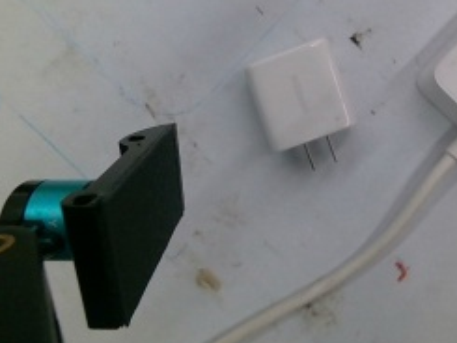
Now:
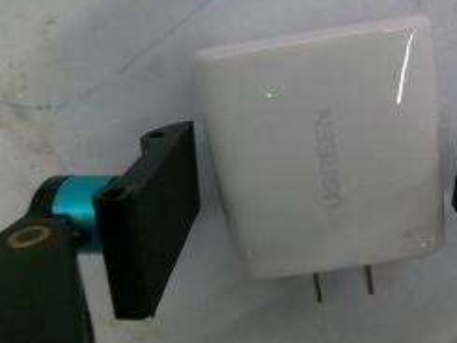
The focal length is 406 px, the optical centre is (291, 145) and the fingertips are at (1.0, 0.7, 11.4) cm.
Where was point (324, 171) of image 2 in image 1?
[299, 98]
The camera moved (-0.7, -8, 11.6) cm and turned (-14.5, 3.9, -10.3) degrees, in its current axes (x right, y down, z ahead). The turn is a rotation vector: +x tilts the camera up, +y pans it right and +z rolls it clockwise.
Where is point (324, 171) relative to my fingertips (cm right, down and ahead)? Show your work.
Same point in image 1: (299, 98)
Lens distortion: small
Corrected for the turn = (299, 98) rotated by (14.5, -3.9, 10.3) degrees = (289, -11)
Parallax in y = -11 - 171 = -182 px
Pixels from centre = -11 - 145 = -156 px
Depth = (focal length · move down - pixels from centre · move ahead) / parallax = (406 · (-8) - (-156) · 11.6) / (-182) = (-3248 - (-1809.6)) / (-182) = -1438.4 / (-182) = 7.9 cm
Right of the camera = (x - centre x) · depth / focal length = (324 - 291) · 7.9 / 406 = 0.6 cm
Down from the camera = (y - centre y) · depth / focal length = (171 - 145) · 7.9 / 406 = 0.5 cm
Offset = (right, down, depth) - fingertips = (0.6, 0.5, 7.9) - (1.0, 0.7, 11.4) = (-0.4, -0.2, -3.5) cm
Between the fingers? maybe
